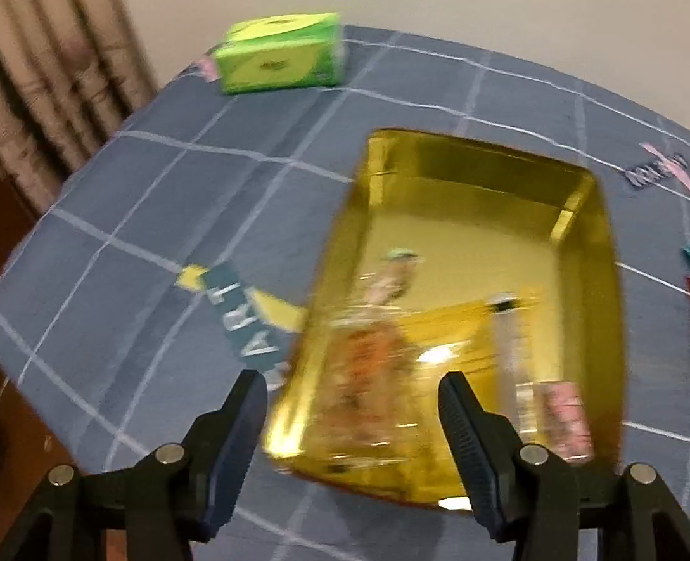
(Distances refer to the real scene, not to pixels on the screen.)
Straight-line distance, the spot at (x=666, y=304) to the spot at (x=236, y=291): 0.332 meters.
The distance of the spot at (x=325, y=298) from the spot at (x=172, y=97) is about 0.368 meters.
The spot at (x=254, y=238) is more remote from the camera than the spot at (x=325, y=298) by 0.065 meters.
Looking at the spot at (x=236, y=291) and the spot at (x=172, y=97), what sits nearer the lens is the spot at (x=236, y=291).
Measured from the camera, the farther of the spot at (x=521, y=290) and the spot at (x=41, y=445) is the spot at (x=41, y=445).
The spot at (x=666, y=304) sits 0.232 meters from the camera.
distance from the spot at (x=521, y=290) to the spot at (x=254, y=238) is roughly 0.196 meters
